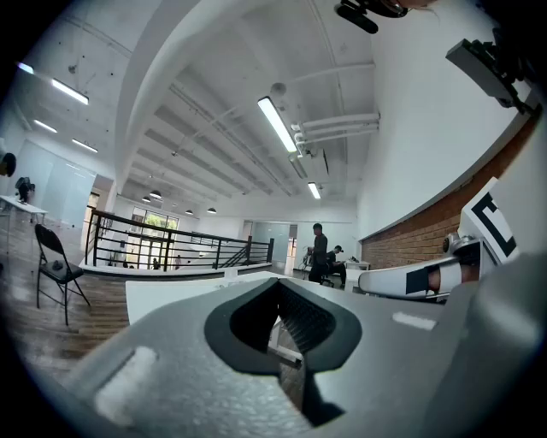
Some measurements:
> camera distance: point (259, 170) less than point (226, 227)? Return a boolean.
true
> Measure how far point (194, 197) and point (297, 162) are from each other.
5.47 meters
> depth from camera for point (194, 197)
5.77 meters
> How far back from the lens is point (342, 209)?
4.85 meters
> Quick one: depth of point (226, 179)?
5.19 meters
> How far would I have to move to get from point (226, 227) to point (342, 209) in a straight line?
5.22 meters
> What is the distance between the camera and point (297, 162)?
2.60 meters
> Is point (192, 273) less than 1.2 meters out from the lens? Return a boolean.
false
